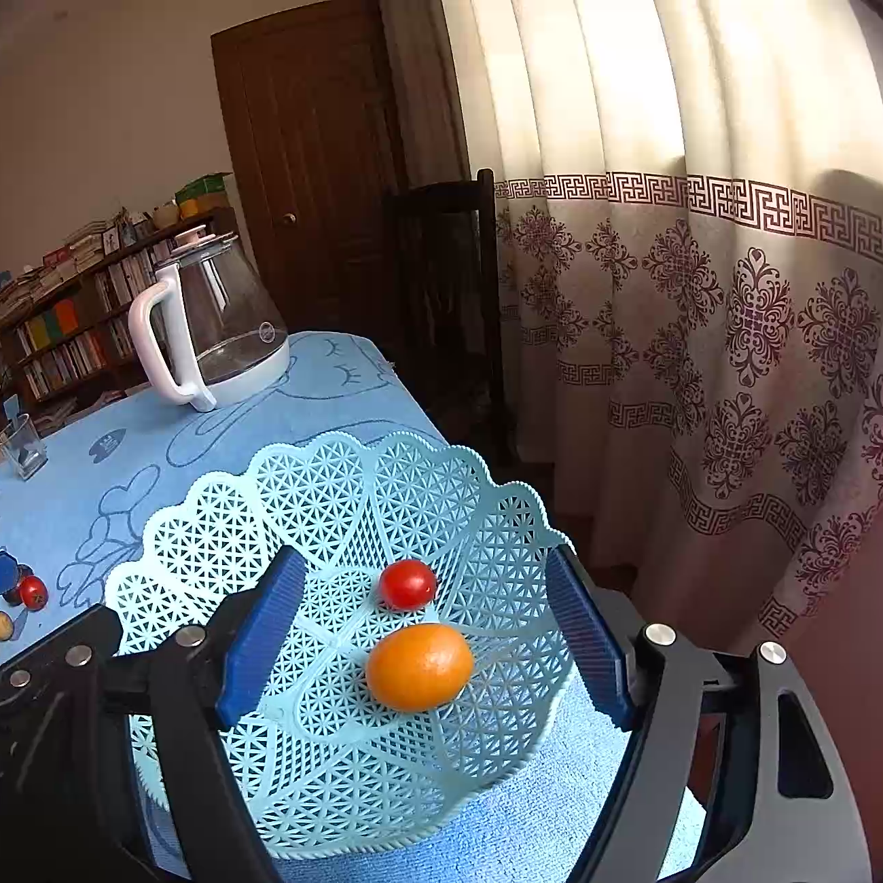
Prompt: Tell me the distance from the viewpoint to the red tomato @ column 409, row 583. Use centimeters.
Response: Around 19.1 cm.

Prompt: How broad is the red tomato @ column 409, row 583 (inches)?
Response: Around 1.1 in.

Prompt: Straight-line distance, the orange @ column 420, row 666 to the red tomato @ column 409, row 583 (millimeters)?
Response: Around 52 mm.

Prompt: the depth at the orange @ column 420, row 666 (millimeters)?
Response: Around 143 mm.

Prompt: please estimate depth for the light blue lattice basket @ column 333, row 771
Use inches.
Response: Around 5.0 in.

